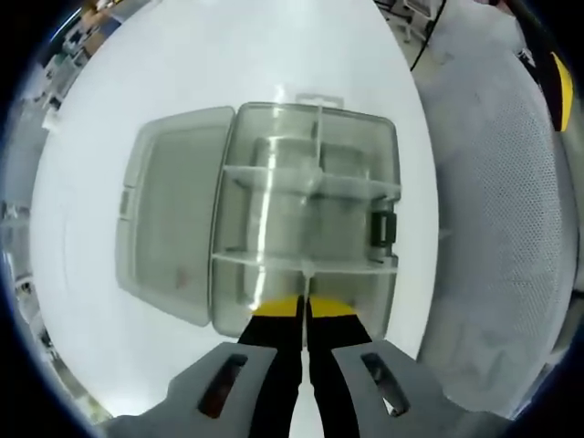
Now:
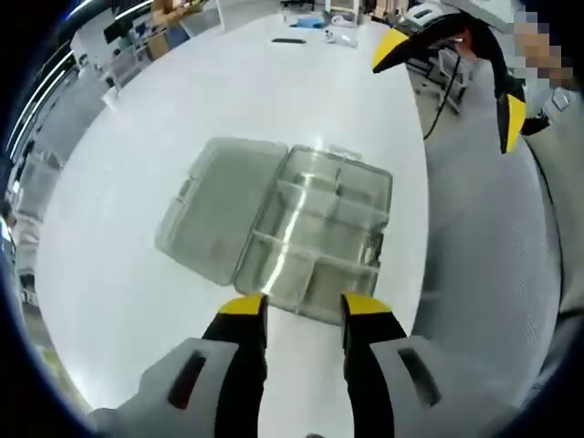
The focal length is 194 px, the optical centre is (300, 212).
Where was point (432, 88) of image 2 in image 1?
[396, 21]
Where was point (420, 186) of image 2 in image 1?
[420, 129]
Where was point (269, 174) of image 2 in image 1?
[218, 152]
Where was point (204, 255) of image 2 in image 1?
[171, 286]
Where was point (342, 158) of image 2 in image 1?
[317, 107]
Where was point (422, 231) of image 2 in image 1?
[432, 187]
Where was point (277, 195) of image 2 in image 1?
[234, 181]
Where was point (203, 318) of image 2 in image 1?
[201, 346]
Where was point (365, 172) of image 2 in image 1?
[354, 123]
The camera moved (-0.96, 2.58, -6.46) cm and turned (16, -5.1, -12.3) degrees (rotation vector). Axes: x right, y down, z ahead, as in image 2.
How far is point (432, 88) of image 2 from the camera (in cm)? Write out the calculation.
In image 1: (396, 21)
Lens distortion: too large to triangulate
Depth by eye ≈ 186.8 cm
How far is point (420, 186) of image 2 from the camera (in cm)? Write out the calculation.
In image 1: (420, 129)
Lens distortion: too large to triangulate
Depth by eye ≈ 24.4 cm
